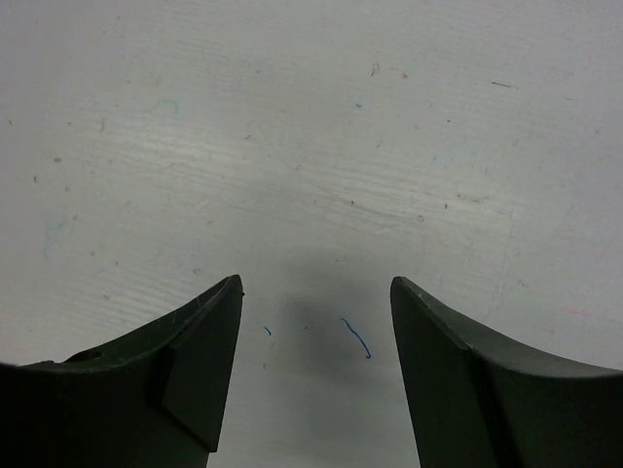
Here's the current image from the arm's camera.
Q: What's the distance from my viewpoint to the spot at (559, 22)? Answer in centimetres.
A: 18.8
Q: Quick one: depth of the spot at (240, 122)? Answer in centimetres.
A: 19.5
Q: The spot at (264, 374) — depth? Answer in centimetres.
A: 19.2
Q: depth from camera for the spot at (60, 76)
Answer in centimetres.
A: 19.9
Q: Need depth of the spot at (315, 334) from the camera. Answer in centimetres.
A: 19.1
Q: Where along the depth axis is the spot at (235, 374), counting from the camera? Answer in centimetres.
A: 19.3
